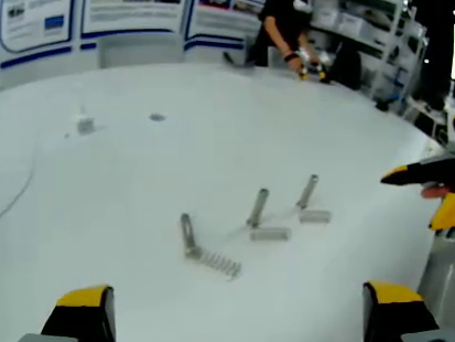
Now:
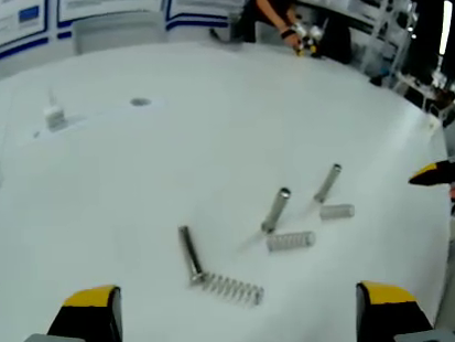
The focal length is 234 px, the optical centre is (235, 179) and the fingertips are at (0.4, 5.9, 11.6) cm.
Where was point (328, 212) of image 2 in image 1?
[307, 216]
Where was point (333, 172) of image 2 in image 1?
[311, 182]
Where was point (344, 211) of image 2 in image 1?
[322, 216]
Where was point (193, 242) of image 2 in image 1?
[191, 225]
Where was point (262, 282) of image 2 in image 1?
[242, 261]
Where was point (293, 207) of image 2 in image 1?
[275, 210]
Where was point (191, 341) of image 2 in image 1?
[180, 297]
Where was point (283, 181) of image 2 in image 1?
[266, 184]
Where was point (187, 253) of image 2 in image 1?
[185, 233]
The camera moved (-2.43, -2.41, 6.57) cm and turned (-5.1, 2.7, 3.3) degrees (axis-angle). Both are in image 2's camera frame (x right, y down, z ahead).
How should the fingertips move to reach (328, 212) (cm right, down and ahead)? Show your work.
Match in image 1: (307, 216)
Lens distortion: too large to triangulate
Estimated depth ≈ 27.3 cm
Right of the camera ≈ 11.7 cm
Down from the camera ≈ 4.1 cm
From the fingertips = (right, down, depth) - fingertips = (11.7, 4.1, 27.3) - (0.4, 5.9, 11.6) = (11.3, -1.8, 15.7) cm
Is that point where the fingertips would close? no
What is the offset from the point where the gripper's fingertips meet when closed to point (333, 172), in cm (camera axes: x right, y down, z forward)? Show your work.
Match in image 1: (311, 182)
Lens distortion: too large to triangulate
Estimated depth ≈ 26.6 cm
Right of the camera ≈ 11.9 cm
Down from the camera ≈ -0.8 cm
From the fingertips = (right, down, depth) - fingertips = (11.9, -0.8, 26.6) - (0.4, 5.9, 11.6) = (11.5, -6.7, 15.0) cm
Is that point where the fingertips would close? no
